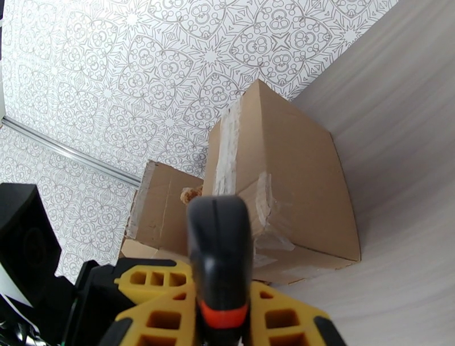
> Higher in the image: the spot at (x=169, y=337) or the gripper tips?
The gripper tips
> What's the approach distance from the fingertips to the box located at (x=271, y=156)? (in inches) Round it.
6 in
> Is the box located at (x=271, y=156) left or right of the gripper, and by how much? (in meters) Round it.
Right: 0.04 m
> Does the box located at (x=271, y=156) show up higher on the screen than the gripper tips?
Yes
